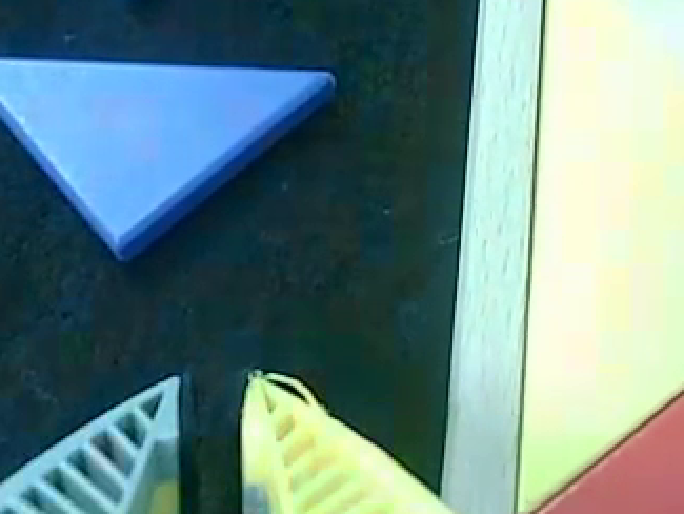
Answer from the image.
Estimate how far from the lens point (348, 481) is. ~11.2 cm
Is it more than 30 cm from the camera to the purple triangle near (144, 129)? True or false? false
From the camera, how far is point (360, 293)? ~15.8 cm
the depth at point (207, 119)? ~15.6 cm
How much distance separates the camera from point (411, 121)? ~16.7 cm
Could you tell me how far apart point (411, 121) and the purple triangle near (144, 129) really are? ~4.6 cm
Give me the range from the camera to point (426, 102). ~16.8 cm
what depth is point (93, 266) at ~15.7 cm
